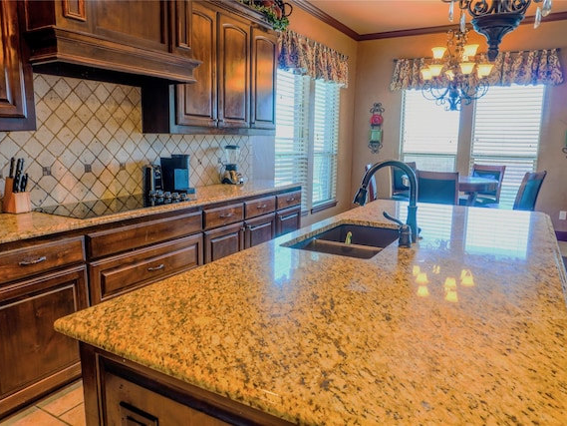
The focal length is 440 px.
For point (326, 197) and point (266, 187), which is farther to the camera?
point (326, 197)

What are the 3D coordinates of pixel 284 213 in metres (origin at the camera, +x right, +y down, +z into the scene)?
(0.01, 0.00, 4.06)

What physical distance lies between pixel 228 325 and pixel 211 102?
2622mm

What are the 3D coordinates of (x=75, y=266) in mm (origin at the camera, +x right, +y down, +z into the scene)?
(-1062, 274, 2209)

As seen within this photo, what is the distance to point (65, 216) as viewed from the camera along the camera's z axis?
2.32 metres

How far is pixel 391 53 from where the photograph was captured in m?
6.40

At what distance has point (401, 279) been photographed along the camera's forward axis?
138 cm

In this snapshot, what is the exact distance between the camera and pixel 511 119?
582 cm

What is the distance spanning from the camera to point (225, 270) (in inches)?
57.0

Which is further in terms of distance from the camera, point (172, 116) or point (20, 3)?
point (172, 116)

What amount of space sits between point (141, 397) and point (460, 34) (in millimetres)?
5017

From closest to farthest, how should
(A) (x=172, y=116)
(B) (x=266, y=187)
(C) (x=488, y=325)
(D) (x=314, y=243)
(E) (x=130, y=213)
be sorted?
(C) (x=488, y=325) < (D) (x=314, y=243) < (E) (x=130, y=213) < (A) (x=172, y=116) < (B) (x=266, y=187)

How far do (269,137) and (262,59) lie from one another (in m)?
0.96

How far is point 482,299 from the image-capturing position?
3.99ft

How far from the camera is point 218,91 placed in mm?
3417

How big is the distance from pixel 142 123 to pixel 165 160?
317 millimetres

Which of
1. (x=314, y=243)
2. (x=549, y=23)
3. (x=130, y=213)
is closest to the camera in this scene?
(x=314, y=243)

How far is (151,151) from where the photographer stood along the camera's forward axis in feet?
11.1

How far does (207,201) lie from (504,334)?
231 cm

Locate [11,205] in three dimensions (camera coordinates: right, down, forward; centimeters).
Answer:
(-150, -4, 238)

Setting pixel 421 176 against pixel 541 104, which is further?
pixel 541 104

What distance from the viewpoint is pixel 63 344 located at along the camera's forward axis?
7.25 ft

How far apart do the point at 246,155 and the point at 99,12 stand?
220 cm
